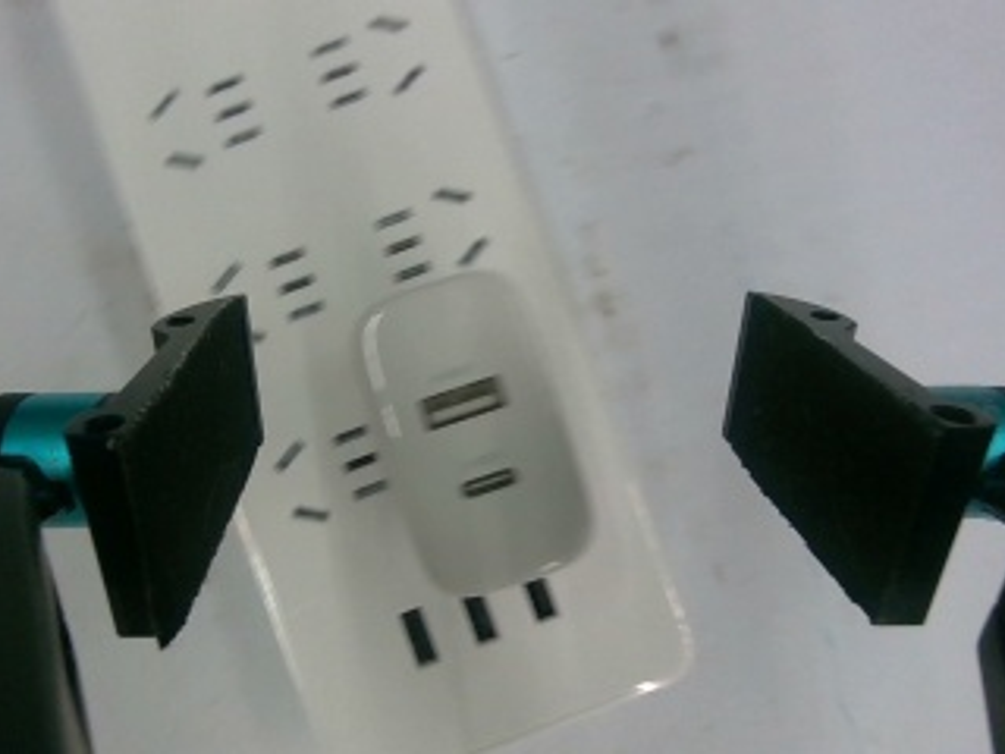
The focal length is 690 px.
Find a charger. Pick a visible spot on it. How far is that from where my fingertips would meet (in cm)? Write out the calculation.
Where the fingertips would meet: pixel (492, 416), depth: about 11.2 cm
Charger: pixel (482, 428), depth: about 15.1 cm
Ahead = object depth - fingertip depth = 15.1 - 11.2 = 3.9 cm
Right of the fingertips: about 0.1 cm
Down from the fingertips: about 0.5 cm
Straight-line distance = sqrt(ahead^2 + right^2 + down^2) = sqrt(3.9^2 + 0.1^2 + 0.5^2) = 3.9 cm
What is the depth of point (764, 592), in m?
0.181
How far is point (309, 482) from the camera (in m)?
0.151
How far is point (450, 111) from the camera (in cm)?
15.4
